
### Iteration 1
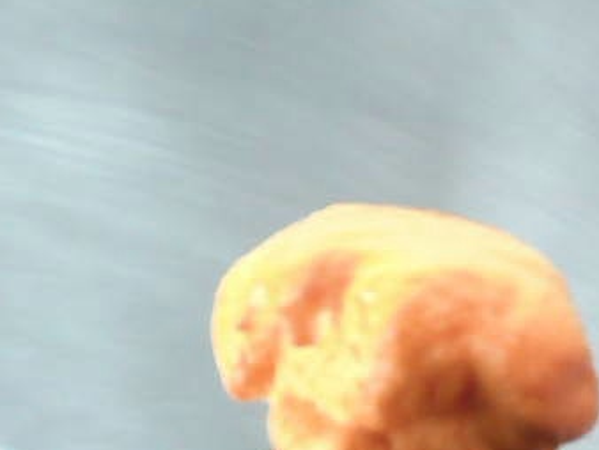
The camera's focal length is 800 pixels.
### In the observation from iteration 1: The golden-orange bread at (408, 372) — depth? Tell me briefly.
Maybe 0.08 m.


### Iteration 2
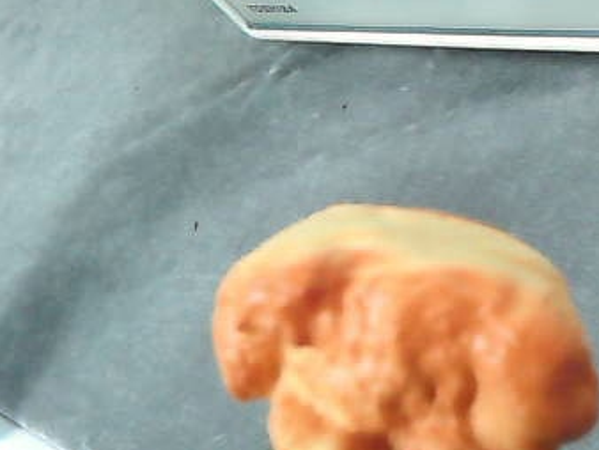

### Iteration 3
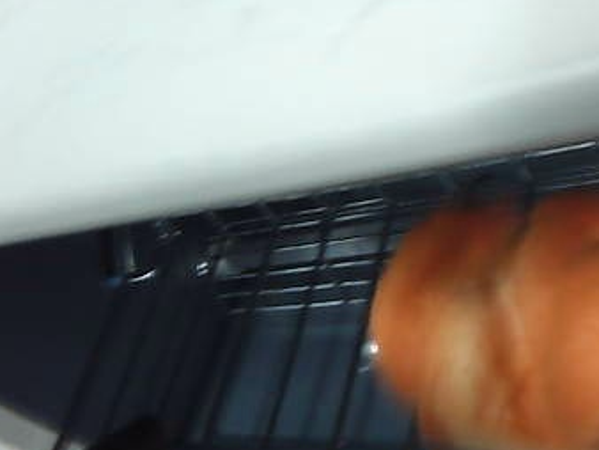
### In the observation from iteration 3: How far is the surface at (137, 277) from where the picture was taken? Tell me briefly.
Roughly 0.33 m.

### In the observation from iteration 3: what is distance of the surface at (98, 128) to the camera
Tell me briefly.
About 0.10 m from the camera.


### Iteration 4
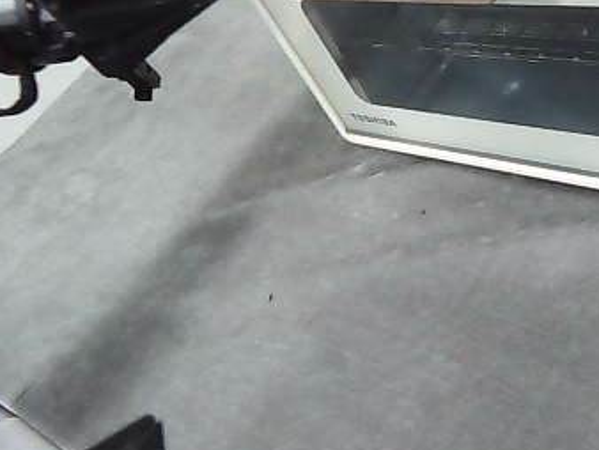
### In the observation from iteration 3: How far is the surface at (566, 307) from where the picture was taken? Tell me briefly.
About 0.13 m.


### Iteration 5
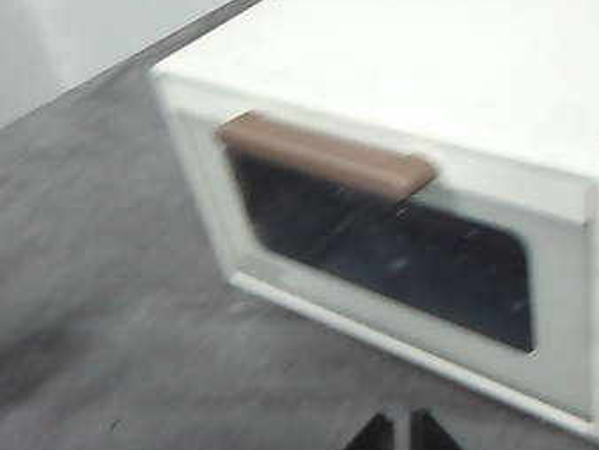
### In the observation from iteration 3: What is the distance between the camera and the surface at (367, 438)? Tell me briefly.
Roughly 0.28 m.

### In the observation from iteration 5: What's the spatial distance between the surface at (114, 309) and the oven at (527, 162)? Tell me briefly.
Just about 0.41 m.

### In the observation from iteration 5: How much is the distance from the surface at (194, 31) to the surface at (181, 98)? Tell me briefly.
0.63 m or so.

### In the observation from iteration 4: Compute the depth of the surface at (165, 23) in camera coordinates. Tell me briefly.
The camera is 0.50 m from the surface at (165, 23).

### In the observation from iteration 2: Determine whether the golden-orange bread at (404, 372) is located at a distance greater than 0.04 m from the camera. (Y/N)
Y.

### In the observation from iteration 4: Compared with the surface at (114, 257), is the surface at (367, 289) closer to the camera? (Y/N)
Y.

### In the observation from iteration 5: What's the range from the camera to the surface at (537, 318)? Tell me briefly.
About 0.41 m.

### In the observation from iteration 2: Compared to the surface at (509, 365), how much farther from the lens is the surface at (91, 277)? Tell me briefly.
The surface at (91, 277) is farther by 0.49 m.

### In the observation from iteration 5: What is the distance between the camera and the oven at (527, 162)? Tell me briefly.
Close to 0.35 m.

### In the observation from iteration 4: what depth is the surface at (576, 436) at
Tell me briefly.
Maybe 0.39 m.

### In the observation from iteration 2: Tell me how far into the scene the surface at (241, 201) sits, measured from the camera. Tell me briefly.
0.52 m or so.

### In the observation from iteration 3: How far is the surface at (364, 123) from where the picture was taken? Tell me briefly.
Roughly 0.07 m from the viewpoint.

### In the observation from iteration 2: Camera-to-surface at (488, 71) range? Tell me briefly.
Roughly 0.45 m from the viewpoint.

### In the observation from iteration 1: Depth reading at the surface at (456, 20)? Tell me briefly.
The surface at (456, 20) sits about 0.28 m away.

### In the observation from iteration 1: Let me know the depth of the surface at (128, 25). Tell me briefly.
I'd say 0.36 m.

